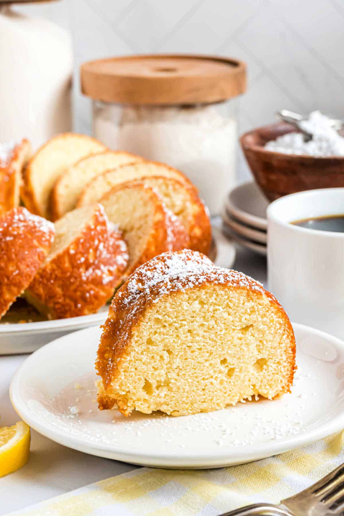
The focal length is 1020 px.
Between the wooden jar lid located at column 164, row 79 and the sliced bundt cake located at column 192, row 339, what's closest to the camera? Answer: sliced bundt cake
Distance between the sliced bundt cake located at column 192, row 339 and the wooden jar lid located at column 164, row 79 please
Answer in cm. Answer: 27.8
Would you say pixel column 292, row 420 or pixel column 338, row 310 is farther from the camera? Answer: pixel column 338, row 310
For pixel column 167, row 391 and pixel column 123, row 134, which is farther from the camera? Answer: pixel column 123, row 134
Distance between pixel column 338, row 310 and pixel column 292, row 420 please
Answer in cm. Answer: 9.0
